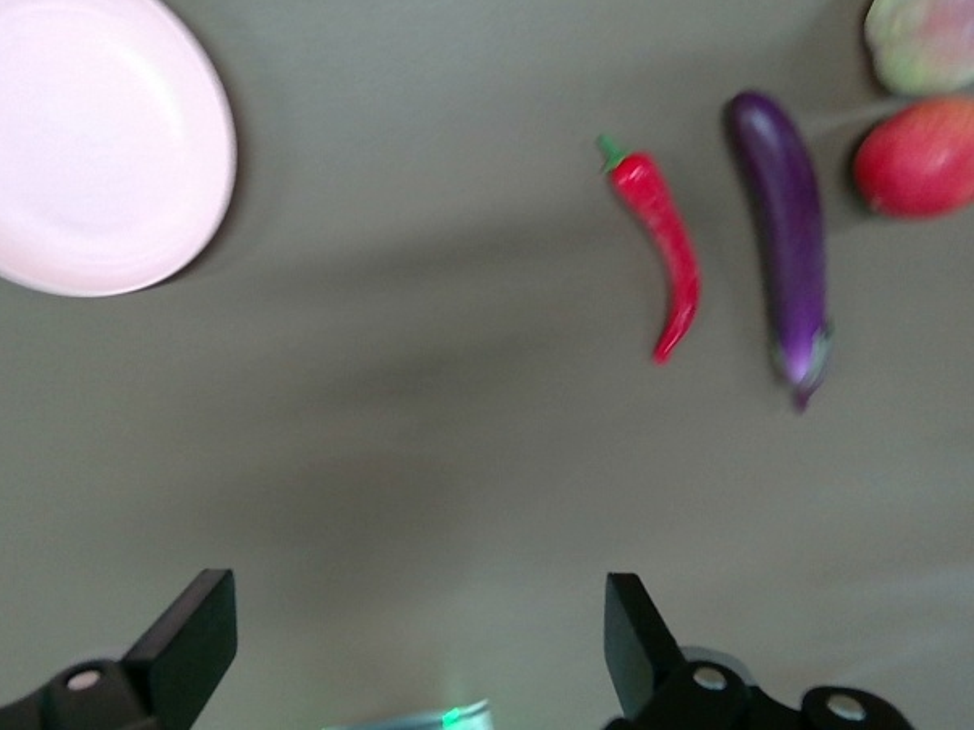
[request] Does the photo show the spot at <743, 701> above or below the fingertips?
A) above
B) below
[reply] B
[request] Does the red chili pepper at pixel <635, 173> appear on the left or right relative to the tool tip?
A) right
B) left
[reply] A
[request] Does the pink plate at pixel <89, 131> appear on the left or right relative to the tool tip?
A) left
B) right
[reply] A
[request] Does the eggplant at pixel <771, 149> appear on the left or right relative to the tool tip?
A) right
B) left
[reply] A
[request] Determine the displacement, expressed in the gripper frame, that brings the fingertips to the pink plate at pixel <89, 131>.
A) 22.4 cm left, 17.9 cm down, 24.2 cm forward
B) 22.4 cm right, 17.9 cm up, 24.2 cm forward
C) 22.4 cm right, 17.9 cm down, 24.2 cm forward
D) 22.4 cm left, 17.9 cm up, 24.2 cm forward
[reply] D
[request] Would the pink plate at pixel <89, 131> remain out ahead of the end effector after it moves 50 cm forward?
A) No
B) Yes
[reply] A
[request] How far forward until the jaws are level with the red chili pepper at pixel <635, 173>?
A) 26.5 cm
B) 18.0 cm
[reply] A
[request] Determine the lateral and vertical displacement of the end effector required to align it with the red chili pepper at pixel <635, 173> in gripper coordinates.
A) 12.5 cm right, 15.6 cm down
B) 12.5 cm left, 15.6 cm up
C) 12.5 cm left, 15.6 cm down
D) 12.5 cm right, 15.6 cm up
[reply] D
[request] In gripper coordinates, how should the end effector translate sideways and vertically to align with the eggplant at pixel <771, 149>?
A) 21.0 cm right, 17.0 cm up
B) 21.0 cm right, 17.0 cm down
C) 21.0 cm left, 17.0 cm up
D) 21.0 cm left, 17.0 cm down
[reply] A
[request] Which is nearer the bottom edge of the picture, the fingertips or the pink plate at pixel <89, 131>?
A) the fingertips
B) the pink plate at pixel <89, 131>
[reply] A
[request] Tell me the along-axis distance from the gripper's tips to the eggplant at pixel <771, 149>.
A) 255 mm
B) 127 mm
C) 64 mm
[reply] A
